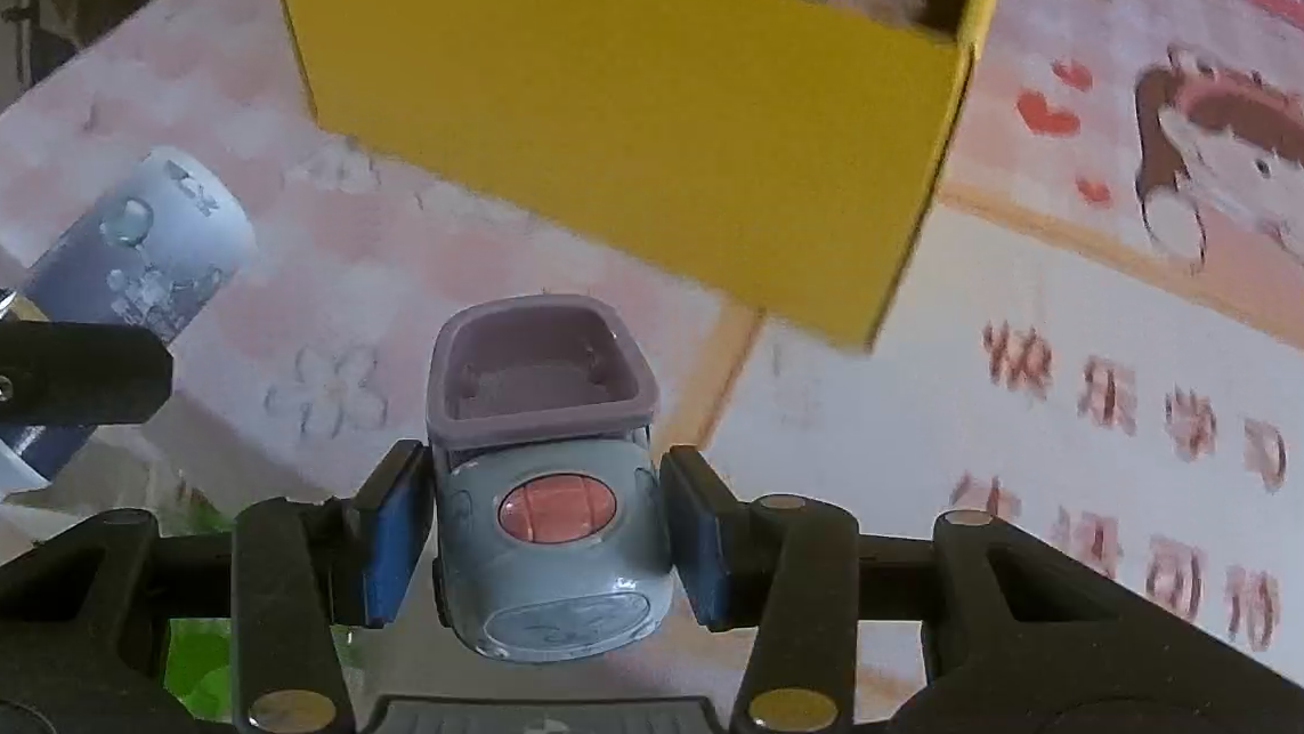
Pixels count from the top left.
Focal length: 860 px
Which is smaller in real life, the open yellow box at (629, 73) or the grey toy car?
the grey toy car

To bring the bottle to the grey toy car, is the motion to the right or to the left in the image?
right

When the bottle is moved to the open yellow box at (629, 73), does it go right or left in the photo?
right

